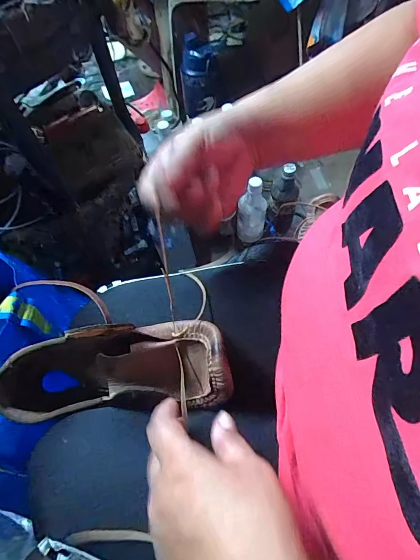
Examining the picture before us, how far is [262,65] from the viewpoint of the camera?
112.4 cm

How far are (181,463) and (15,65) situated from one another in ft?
1.435

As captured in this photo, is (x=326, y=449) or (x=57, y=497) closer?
(x=326, y=449)

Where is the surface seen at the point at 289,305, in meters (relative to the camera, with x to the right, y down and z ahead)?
(0.061, 0.019, 0.255)

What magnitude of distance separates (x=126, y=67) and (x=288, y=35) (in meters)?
0.583

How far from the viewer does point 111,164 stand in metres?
0.614

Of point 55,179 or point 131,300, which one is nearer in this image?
point 131,300

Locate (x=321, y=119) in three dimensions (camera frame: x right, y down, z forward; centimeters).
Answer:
(10.2, -14.6, 31.2)

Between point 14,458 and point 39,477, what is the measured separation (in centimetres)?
15.2

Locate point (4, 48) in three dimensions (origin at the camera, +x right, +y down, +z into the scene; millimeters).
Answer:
(-218, -245, 374)

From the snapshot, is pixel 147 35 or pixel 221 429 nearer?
pixel 221 429

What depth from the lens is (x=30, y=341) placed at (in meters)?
0.363

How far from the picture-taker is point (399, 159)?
0.503 ft

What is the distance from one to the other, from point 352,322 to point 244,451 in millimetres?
106

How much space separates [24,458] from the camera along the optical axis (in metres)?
0.432

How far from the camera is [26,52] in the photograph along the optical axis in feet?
1.290

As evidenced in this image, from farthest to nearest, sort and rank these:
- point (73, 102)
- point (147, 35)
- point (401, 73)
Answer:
point (73, 102)
point (147, 35)
point (401, 73)

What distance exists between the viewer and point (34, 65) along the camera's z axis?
0.403 meters

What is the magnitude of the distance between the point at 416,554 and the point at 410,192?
142mm

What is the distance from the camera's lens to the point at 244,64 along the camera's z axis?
43.50 inches

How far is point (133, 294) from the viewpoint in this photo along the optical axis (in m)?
0.359

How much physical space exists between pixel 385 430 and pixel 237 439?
0.349 feet

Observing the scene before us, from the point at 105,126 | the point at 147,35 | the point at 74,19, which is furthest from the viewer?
the point at 105,126
